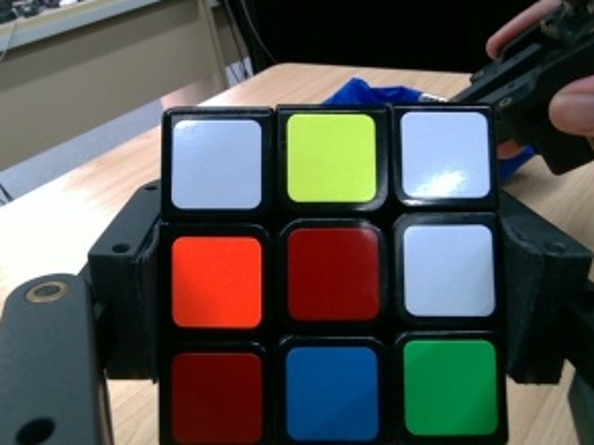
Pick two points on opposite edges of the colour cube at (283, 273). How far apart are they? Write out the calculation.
True size: about 6.3 cm
Edges: (160, 273), (501, 273)
Apparent size = 501 - 160 = 341 px
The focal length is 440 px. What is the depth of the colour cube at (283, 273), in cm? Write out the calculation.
Distance from the camera = focal length * true size / apparent size = 440 * 6.3 / 341 = 8.1 cm
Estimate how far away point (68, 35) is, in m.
1.490
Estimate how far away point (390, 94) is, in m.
0.412
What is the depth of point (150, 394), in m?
0.228
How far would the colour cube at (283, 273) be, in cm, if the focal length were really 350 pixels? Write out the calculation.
Distance from the camera = focal length * true size / apparent size = 350 * 6.3 / 341 = 6.5 cm
